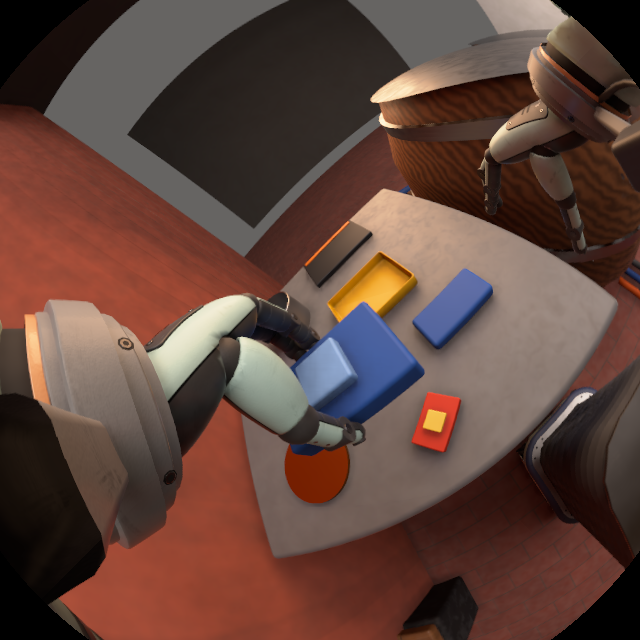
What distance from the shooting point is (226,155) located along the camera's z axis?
13.705 ft

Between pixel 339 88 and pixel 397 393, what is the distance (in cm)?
678.1

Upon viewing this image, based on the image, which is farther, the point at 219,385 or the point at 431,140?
the point at 431,140

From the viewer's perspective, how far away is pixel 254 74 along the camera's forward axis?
10.226 ft

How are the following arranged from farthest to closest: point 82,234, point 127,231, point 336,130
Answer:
point 336,130 → point 127,231 → point 82,234

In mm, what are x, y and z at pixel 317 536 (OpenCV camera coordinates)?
(-5, 442, 343)

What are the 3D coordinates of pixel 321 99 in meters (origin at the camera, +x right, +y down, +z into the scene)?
(0.036, -5.234, 3.928)

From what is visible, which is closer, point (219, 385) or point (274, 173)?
point (219, 385)

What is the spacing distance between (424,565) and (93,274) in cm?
193.2

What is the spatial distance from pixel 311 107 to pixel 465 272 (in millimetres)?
6109

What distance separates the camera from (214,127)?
12.046 feet

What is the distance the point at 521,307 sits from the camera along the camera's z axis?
0.312 m

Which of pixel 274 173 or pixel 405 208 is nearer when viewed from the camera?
pixel 405 208

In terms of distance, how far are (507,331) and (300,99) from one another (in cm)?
625.6

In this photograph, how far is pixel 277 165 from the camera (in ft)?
15.439

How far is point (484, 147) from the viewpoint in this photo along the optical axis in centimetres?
41.0

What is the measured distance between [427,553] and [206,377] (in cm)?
138.3

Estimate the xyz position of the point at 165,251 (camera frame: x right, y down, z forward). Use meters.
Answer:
(-0.902, -0.400, 1.147)

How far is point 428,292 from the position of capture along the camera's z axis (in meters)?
0.468

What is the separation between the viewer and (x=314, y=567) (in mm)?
430

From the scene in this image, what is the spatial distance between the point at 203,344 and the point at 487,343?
1.381 ft

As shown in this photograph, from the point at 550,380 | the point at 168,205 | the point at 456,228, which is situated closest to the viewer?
the point at 550,380

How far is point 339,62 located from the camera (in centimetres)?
332.3
